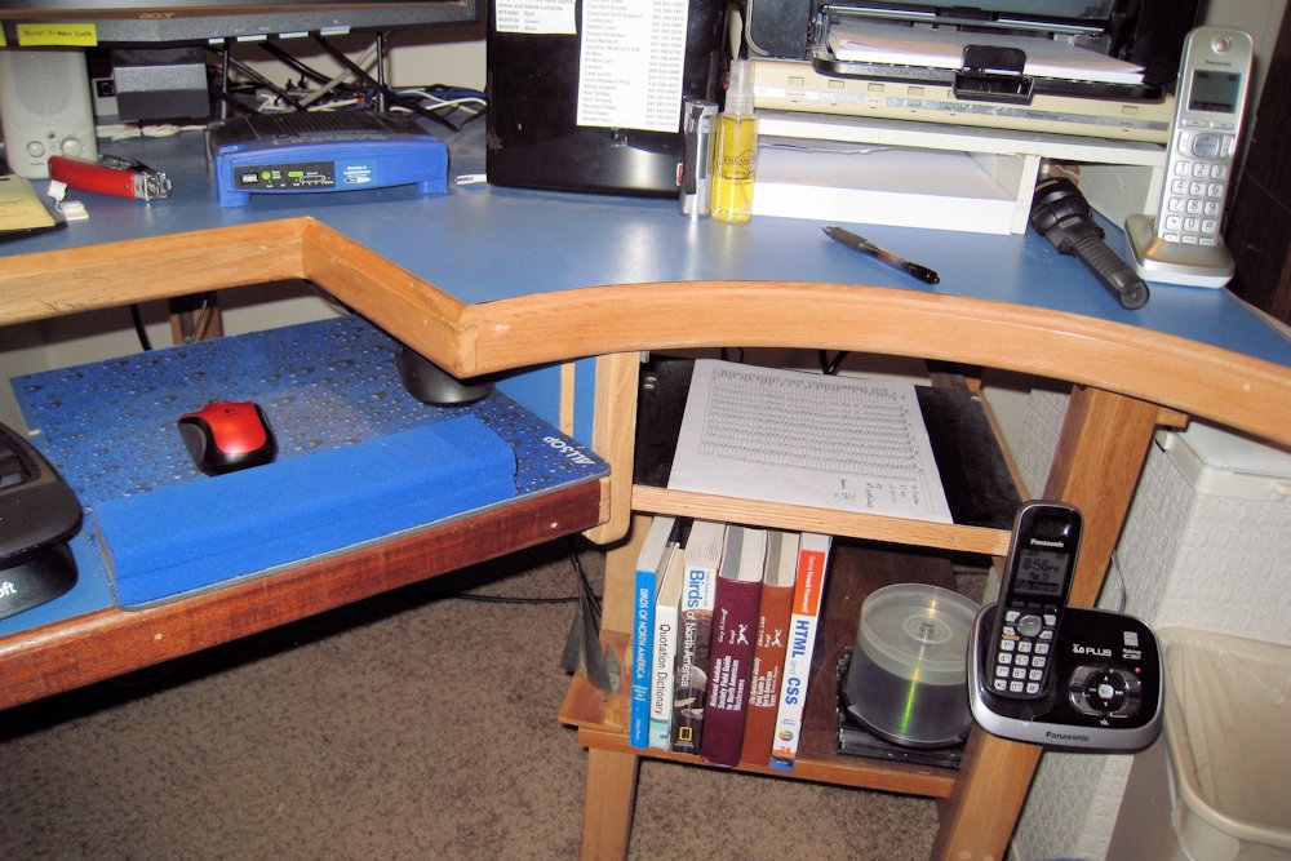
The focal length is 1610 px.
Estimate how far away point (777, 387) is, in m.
1.55
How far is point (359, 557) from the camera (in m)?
1.16
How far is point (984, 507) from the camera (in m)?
1.38
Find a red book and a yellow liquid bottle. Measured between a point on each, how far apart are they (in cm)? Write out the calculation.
Red book: pixel (733, 643), depth ≈ 150.3 cm
Yellow liquid bottle: pixel (735, 150), depth ≈ 137.1 cm
Gap in the image plane ≈ 43.6 cm
Depth gap = 150.3 − 137.1 = 13.2 cm
Distance = √(gap in the image plane² + depth gap²) = √(43.6² + 13.2²) = 45.6 cm
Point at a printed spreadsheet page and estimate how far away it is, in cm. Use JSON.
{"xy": [807, 442], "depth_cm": 144.8}
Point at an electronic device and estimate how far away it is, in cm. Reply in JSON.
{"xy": [1198, 164], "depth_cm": 132.9}
